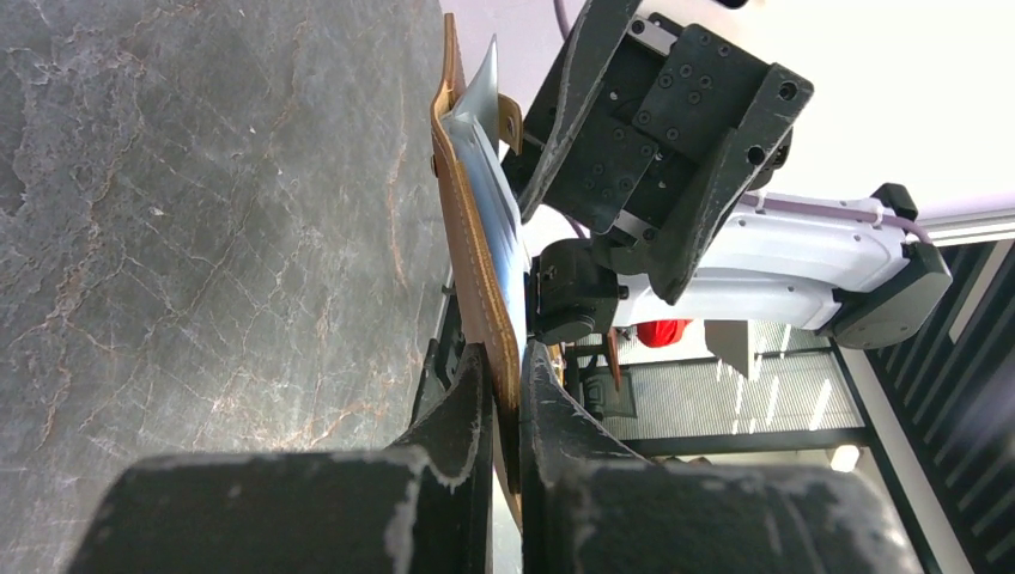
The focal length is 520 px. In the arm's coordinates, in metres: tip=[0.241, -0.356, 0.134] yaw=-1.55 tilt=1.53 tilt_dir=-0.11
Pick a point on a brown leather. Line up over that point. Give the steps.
Brown leather: at (498, 340)
Spot straight below the gripper: (160, 399)
Error right in the image ≈ -0.033 m, ignoring height (the point only appears right of the landing spot because of the viewpoint)
Error up in the image ≈ -0.012 m, ignoring height (the point only appears above the landing spot because of the viewpoint)
Image right, in the arm's axes = (cos(yaw), sin(yaw)) = (cos(-1.55), sin(-1.55)) = (0.021, -1.000)
Image up, in the arm's axes = (-sin(yaw), cos(yaw)) = (1.000, 0.021)
Move = error right × image right + error up × image up = -0.033 × (0.021, -1.000) + (-0.012) × (1.000, 0.021) = (-0.013, 0.033) m
Target = tip + move = (0.241, -0.356) + (-0.013, 0.033) = (0.228, -0.323) m
Distance to move = √((-0.013)² + 0.033²) = 0.035 m
Lined up before the move (within 0.02 m)? 0.035 ≥ 0.02, so no
